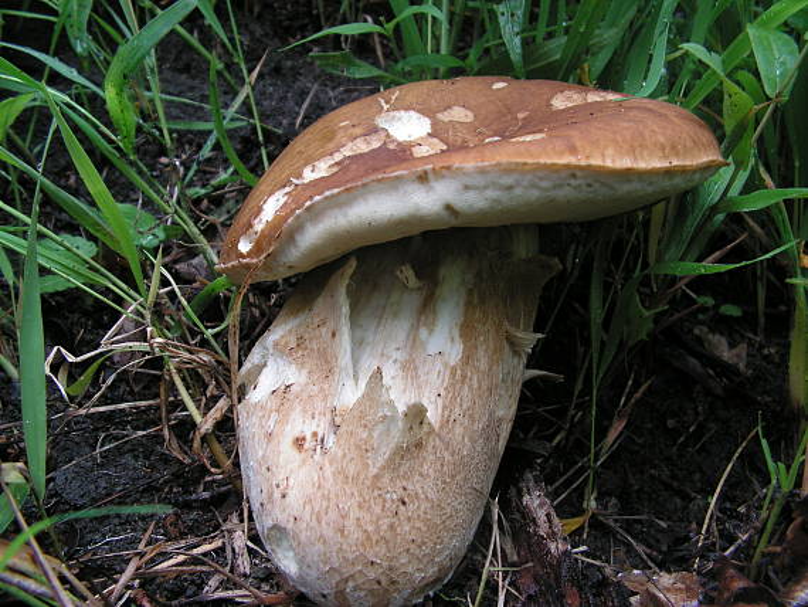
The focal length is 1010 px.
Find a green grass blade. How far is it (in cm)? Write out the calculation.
Pixel: (33, 365)
Endpoints: (36, 197), (38, 498)
Size in pixels = √((38 − 36)² + (498 − 197)²) = 301 px
True size ≈ 7.8 cm
Distance = focal length × true size / size in pixels = 1010 × 7.8 / 301 = 26.2 cm
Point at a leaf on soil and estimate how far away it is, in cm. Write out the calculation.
Pixel: (723, 348)
Endpoints: (693, 329), (746, 369)
Size in pixels = √((746 − 693)² + (369 − 329)²) = 66 px
True size ≈ 2.4 cm
Distance = focal length × true size / size in pixels = 1010 × 2.4 / 66 = 36.7 cm
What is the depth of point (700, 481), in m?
0.336
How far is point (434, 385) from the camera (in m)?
0.283
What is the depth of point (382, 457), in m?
0.270
